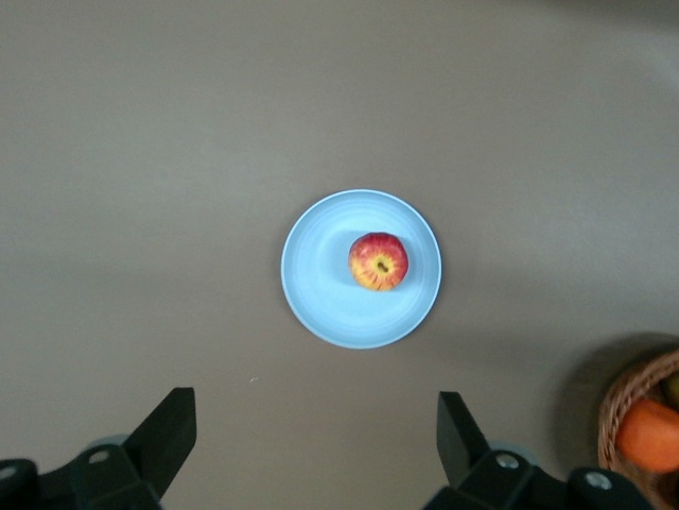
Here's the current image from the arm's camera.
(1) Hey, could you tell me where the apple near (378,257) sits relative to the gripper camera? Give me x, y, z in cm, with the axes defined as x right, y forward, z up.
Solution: (4.1, 47.3, 0.2)
